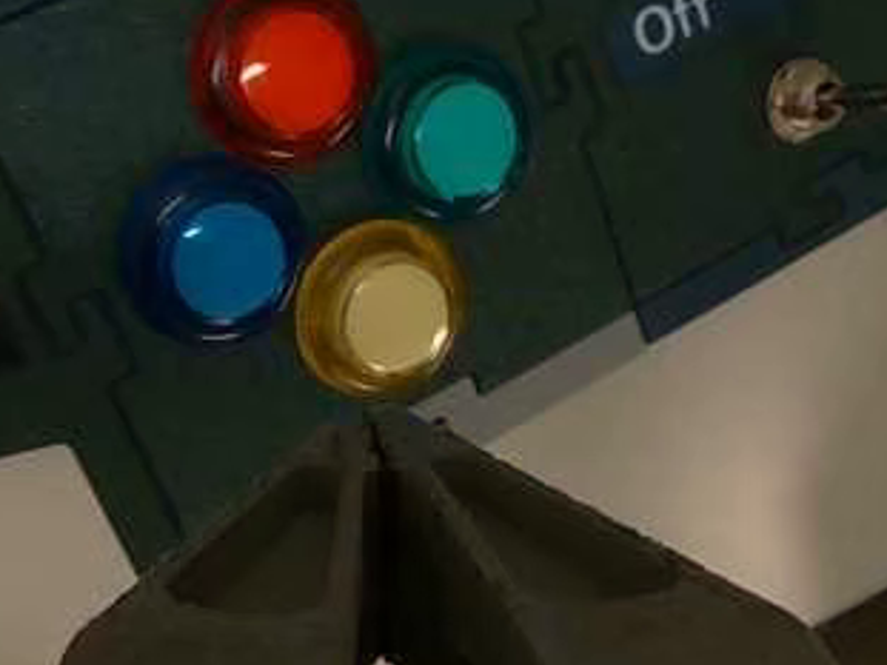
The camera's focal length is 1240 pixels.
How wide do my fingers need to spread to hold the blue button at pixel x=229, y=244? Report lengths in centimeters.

2.0 cm

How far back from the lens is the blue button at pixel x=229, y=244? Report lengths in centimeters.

Maybe 20.3 cm.

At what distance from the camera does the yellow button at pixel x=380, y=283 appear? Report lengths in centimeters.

The depth is 21.4 cm.

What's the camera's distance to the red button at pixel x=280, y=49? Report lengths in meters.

I'd say 0.200 m.

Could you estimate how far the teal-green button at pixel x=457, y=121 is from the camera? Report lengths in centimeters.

Estimated at 21.3 cm.

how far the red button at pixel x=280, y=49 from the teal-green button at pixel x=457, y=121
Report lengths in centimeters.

About 3.5 cm apart.

